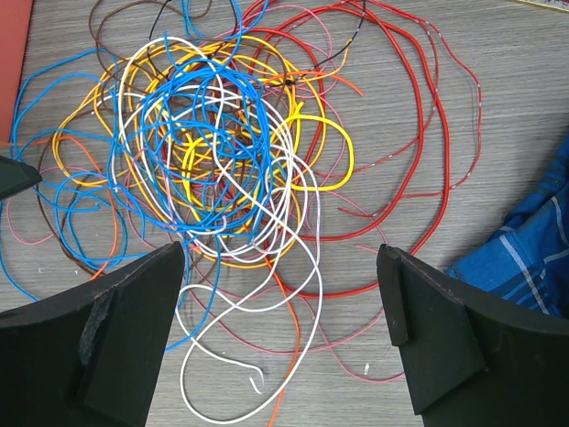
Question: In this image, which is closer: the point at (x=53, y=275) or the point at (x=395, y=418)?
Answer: point at (x=395, y=418)

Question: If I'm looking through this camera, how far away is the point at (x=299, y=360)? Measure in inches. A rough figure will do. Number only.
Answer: 10

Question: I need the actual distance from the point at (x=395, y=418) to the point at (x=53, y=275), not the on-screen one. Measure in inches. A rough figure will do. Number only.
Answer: 12

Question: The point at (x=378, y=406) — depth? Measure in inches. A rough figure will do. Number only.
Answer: 10

